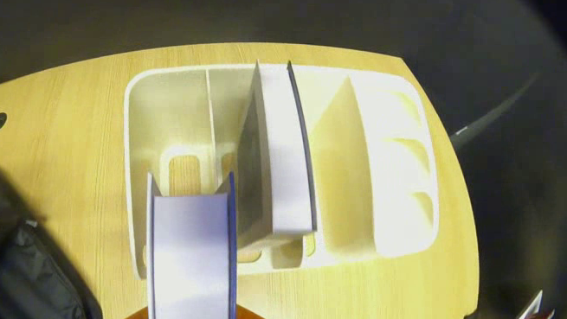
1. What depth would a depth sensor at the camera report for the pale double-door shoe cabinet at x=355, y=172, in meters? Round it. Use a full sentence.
I can't find the pale double-door shoe cabinet in this picture.
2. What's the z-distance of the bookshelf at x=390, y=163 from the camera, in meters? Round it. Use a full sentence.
Measured from the camera, the bookshelf at x=390, y=163 is 0.44 m away.
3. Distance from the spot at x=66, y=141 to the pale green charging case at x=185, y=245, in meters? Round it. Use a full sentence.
This photo doesn't show any pale green charging case.
